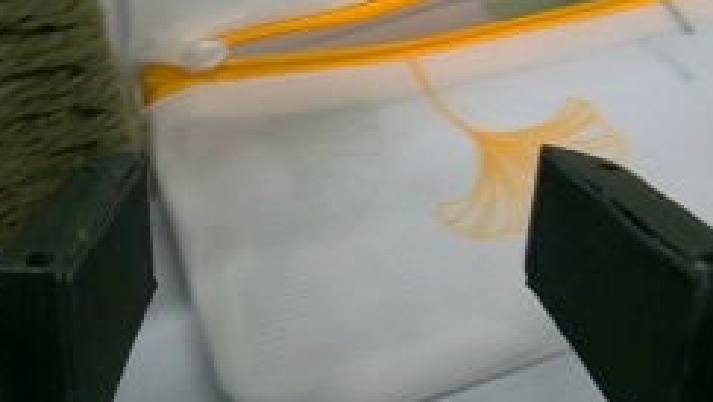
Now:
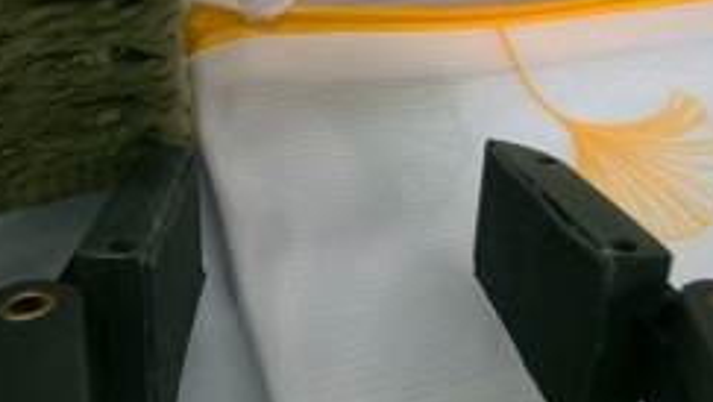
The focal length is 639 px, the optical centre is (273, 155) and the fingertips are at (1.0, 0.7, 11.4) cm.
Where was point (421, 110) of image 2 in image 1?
[345, 133]
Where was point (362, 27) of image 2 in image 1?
[290, 69]
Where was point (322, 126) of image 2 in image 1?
[259, 155]
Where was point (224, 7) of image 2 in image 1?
[170, 64]
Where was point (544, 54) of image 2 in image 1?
[452, 76]
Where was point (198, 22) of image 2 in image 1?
[151, 78]
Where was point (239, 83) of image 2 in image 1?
[186, 126]
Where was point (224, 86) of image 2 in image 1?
[175, 129]
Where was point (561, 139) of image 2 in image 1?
[469, 147]
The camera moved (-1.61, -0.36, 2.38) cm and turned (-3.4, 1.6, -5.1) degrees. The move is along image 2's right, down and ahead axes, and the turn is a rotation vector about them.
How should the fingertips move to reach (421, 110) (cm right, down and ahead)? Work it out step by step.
Match in image 1: (345, 133)
Lens distortion: small
With the camera's turn undone = (345, 133) rotated by (3.4, -1.6, 5.1) degrees = (331, 101)
Parallax in x = 331 - 421 = -90 px
Pixels from centre = 331 - 273 = 58 px
Depth = (focal length * move right - pixels from centre * move ahead) / parallax = (639 * (-1.61) - 58 * 2.38) / (-90) = (-1028.79 - 138.04) / (-90) = -1166.83 / (-90) = 13.0 cm
Right of the camera = (x - centre x) * depth / focal length = (421 - 273) * 13.0 / 639 = 3.0 cm
Down from the camera = (y - centre y) * depth / focal length = (110 - 155) * 13.0 / 639 = -0.9 cm
Offset = (right, down, depth) - fingertips = (3.0, -0.9, 13.0) - (1.0, 0.7, 11.4) = (2.0, -1.6, 1.6) cm
Is that point where the fingertips would close? no
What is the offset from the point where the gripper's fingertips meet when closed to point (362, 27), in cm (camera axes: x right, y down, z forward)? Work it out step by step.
Match in image 1: (290, 69)
Lens distortion: small
With the camera's turn undone = (290, 69) rotated by (3.4, -1.6, 5.1) degrees = (282, 31)
Parallax in x = 282 - 362 = -80 px
Pixels from centre = 282 - 273 = 9 px
Depth = (focal length * move right - pixels from centre * move ahead) / parallax = (639 * (-1.61) - 9 * 2.38) / (-80) = (-1028.79 - 21.42) / (-80) = -1050.21 / (-80) = 13.1 cm
Right of the camera = (x - centre x) * depth / focal length = (362 - 273) * 13.1 / 639 = 1.8 cm
Down from the camera = (y - centre y) * depth / focal length = (27 - 155) * 13.1 / 639 = -2.6 cm
Offset = (right, down, depth) - fingertips = (1.8, -2.6, 13.1) - (1.0, 0.7, 11.4) = (0.8, -3.3, 1.7) cm
Is that point where the fingertips would close? no
